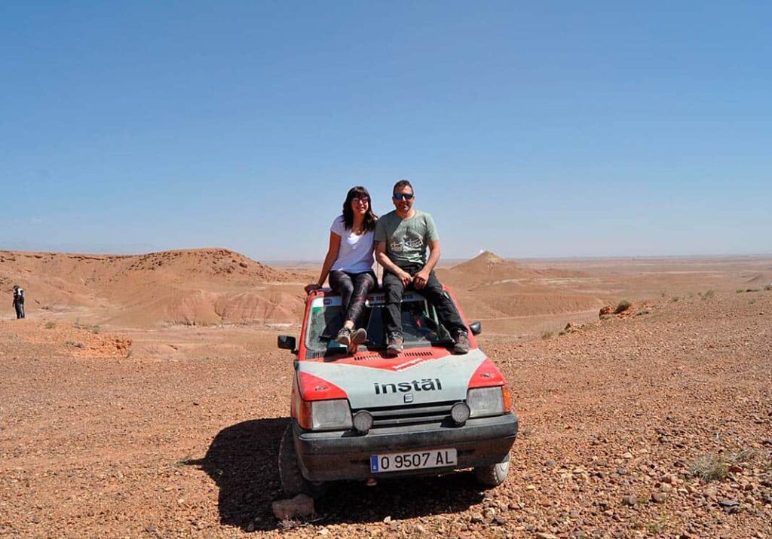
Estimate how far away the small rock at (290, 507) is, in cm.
455.9
